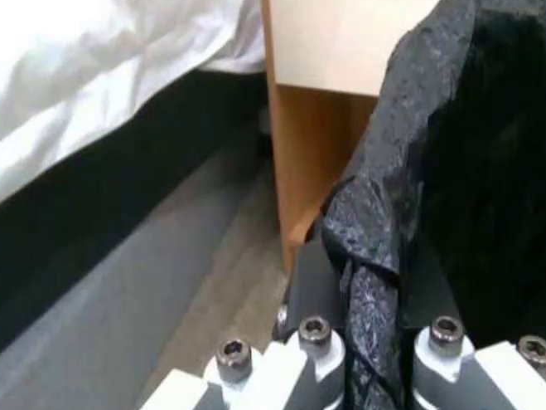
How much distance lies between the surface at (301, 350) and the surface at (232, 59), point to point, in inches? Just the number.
22.2
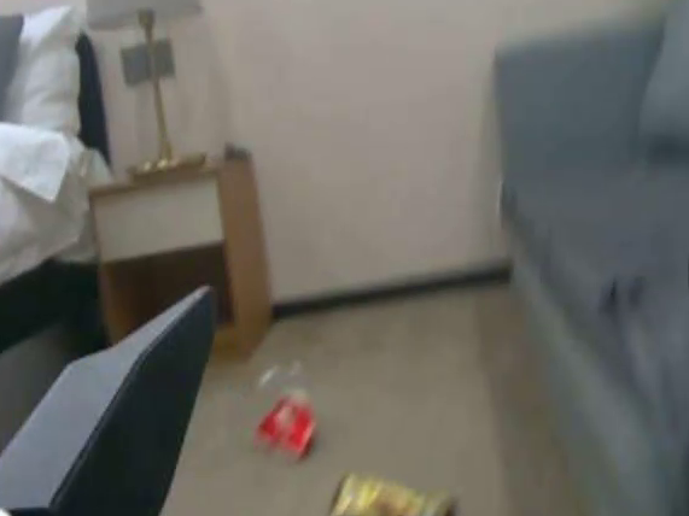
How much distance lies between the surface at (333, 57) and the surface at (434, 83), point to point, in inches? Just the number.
13.4
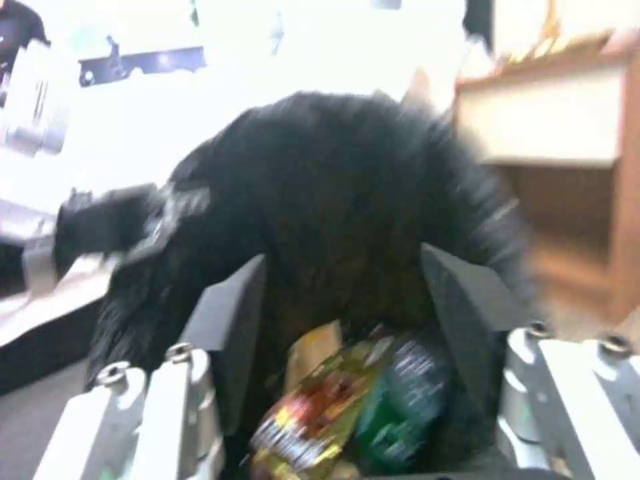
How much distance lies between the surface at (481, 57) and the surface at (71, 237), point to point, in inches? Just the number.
47.7
